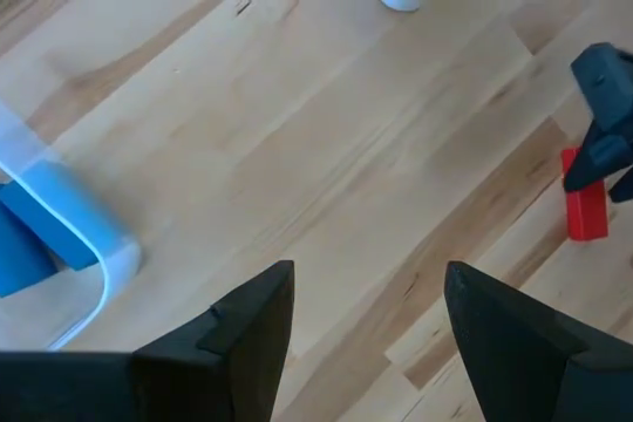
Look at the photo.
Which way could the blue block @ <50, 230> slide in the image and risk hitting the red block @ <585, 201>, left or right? right
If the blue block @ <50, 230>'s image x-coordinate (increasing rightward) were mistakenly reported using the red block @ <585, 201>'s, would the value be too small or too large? too large
